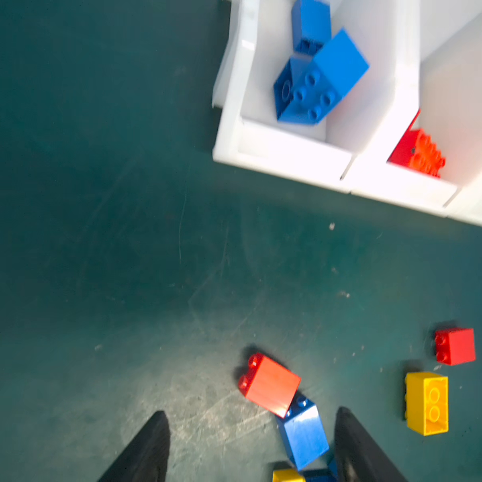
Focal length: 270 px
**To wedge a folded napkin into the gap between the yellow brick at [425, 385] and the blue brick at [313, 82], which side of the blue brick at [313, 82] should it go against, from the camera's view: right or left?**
Right

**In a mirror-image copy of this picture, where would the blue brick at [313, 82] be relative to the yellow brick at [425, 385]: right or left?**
Right

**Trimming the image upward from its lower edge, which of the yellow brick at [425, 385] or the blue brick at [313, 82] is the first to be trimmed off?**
The yellow brick

